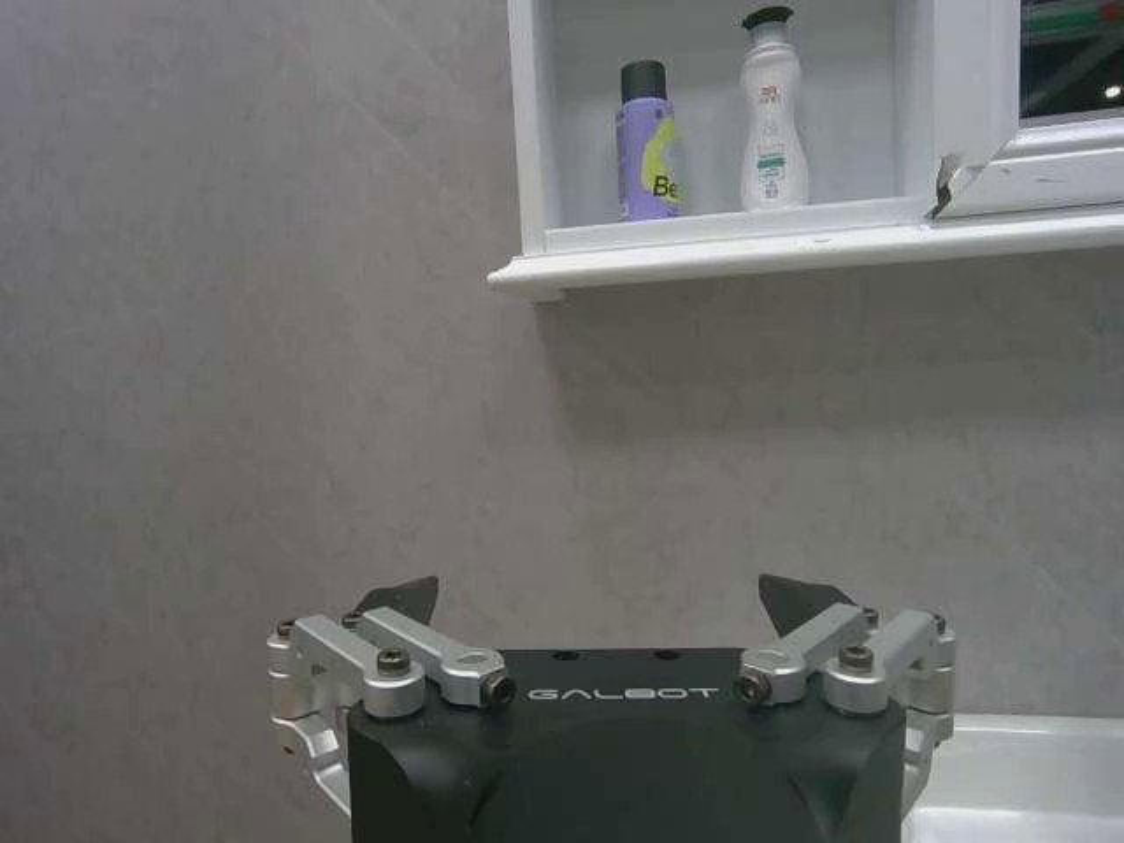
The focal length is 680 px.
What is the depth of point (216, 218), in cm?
62.2
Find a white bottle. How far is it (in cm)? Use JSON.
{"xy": [775, 171], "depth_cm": 47.9}
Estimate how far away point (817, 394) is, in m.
0.548
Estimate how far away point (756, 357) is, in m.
0.554
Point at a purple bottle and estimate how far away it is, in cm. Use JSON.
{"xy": [645, 118], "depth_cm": 48.7}
